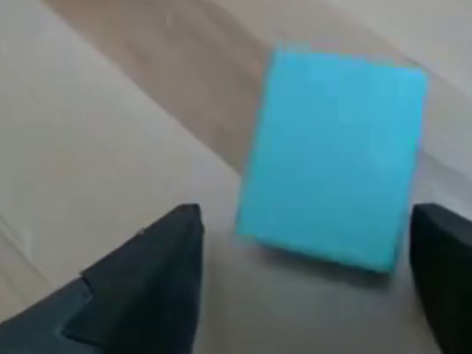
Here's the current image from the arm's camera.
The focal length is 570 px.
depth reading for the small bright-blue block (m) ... 0.100
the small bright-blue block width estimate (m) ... 0.028
